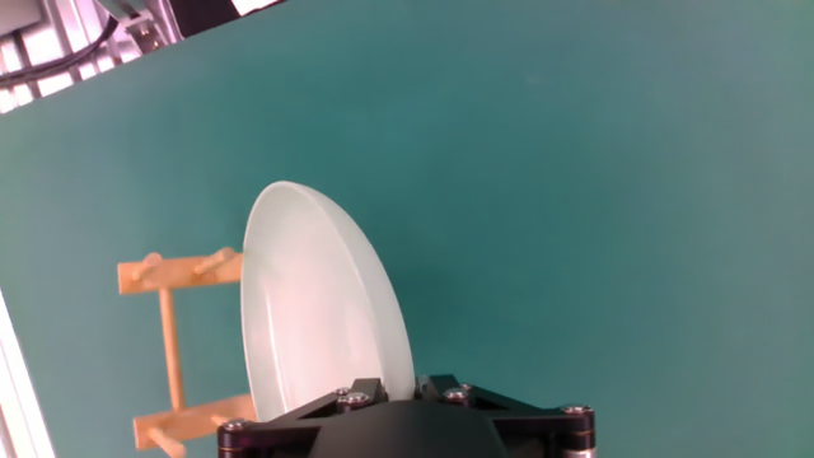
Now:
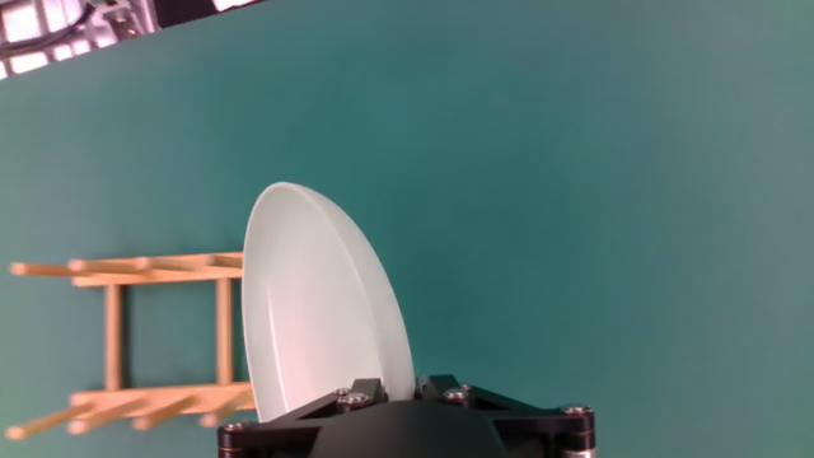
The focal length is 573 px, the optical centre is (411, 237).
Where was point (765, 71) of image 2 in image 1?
[792, 20]
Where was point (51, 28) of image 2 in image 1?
[73, 48]
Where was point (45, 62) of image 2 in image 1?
[69, 83]
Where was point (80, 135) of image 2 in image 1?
[115, 152]
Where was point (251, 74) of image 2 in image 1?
[278, 74]
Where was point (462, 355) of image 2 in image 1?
[520, 333]
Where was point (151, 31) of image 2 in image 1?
[174, 41]
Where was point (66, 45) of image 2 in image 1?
[90, 63]
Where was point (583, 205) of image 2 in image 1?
[626, 171]
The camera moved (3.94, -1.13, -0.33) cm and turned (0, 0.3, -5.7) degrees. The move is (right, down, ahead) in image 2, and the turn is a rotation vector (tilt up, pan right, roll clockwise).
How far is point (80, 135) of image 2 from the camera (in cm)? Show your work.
In image 1: (115, 152)
Lens distortion: small
Corrected for the turn = (115, 152) rotated by (0, -0.3, 5.7) degrees = (121, 123)
Parallax in x = 121 - 80 = 41 px
Pixels from centre = 121 - 411 = -290 px
Depth = (focal length * move right - pixels from centre * move ahead) / parallax = (573 * 3.94 - (-290) * (-0.33)) / 41 = (2257.62 - 95.7) / 41 = 2161.92 / 41 = 52.7 cm
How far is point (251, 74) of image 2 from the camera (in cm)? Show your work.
In image 1: (278, 74)
Lens distortion: small
Corrected for the turn = (278, 74) rotated by (0, -0.3, 5.7) degrees = (292, 61)
Parallax in x = 292 - 251 = 41 px
Pixels from centre = 292 - 411 = -119 px
Depth = (focal length * move right - pixels from centre * move ahead) / parallax = (573 * 3.94 - (-119) * (-0.33)) / 41 = (2257.62 - 39.27) / 41 = 2218.35 / 41 = 54.1 cm
